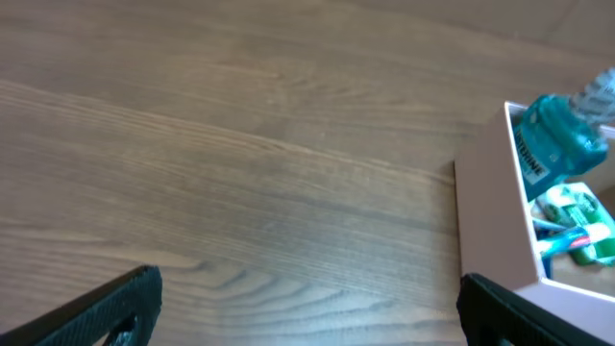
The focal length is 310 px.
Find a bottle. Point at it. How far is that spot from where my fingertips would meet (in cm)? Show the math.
Where the fingertips would meet: at (305, 284), depth ≈ 9.5 cm
Bottle: at (562, 145), depth ≈ 26.6 cm
Ahead = object depth - fingertip depth = 26.6 - 9.5 = 17.1 cm
Right of the fingertips ≈ 22.0 cm
Down from the fingertips ≈ -5.8 cm
Total distance = √(ahead² + right² + down²) = √(17.1² + 22.0² + (-5.8)²) = 28.5 cm
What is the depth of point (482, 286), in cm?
8.3
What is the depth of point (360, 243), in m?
0.321
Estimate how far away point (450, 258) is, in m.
0.325
